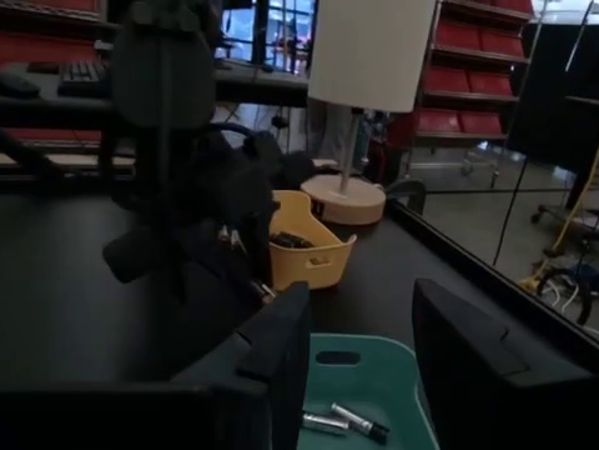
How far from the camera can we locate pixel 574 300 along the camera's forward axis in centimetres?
199.1

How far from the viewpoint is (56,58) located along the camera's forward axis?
224.5 centimetres

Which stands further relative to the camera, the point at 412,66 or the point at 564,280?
the point at 564,280

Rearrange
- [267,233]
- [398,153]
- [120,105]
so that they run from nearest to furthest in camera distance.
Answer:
[120,105] < [267,233] < [398,153]

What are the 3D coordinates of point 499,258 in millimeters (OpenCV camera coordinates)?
(1243, 205, 2472)

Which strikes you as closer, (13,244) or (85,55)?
(13,244)

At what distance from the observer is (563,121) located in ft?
9.955

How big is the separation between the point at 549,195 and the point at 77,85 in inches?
151.32

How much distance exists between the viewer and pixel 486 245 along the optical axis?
260.5cm

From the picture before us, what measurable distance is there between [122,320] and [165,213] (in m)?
0.120

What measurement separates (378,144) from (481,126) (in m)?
1.047

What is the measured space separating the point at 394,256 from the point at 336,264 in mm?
144

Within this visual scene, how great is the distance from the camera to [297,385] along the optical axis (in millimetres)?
83

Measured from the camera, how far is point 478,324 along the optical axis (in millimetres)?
75

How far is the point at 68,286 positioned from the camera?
0.391 metres

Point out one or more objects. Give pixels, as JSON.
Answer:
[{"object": "yellow tray", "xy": [291, 240]}]

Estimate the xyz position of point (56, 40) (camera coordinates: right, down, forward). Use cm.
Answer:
(-129.9, -98.7, 221.8)

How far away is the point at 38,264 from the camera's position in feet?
1.366
